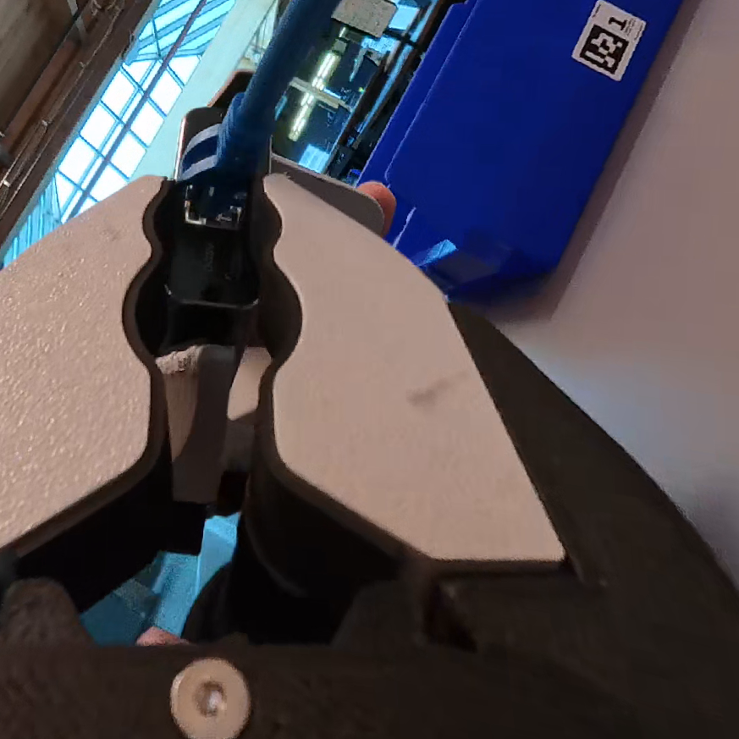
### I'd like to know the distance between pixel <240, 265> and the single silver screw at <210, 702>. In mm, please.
90 millimeters

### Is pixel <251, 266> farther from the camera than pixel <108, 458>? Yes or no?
yes

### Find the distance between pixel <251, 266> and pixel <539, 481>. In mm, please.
74 millimeters

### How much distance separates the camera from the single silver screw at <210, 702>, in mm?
57 millimeters

